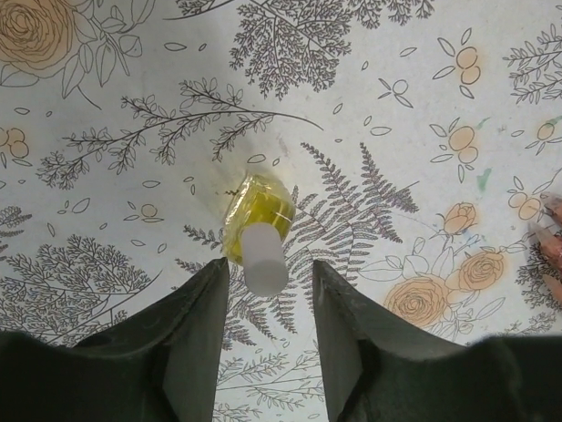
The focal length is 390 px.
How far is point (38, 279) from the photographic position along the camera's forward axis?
0.657 ft

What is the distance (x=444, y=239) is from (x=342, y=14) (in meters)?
0.127

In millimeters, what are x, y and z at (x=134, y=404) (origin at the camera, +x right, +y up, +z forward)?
(-21, -27, 54)

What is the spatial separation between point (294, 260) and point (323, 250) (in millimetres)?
16

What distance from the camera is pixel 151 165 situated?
18.2 cm

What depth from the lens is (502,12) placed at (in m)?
0.170

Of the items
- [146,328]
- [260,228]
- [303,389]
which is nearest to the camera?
[146,328]

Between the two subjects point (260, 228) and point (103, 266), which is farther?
point (103, 266)

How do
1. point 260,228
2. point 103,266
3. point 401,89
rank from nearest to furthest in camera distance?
point 260,228 → point 401,89 → point 103,266

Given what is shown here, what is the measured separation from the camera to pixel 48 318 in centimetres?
21.1

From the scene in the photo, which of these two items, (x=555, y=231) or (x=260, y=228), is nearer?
(x=260, y=228)

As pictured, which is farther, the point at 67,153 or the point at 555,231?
the point at 555,231

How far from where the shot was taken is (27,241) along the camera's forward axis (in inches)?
7.53

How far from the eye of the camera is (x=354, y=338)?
0.242ft

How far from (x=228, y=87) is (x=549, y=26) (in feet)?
0.472

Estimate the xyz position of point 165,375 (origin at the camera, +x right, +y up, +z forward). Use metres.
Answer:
(-0.019, -0.027, 0.064)

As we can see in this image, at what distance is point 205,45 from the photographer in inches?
6.44

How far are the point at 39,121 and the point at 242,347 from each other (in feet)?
0.524

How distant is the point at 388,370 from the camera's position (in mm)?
50

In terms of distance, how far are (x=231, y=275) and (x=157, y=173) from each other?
0.067 m

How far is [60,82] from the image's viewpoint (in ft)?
0.537

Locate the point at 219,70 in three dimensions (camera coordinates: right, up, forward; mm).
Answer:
(-27, 60, 168)

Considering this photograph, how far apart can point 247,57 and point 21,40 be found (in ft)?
0.300
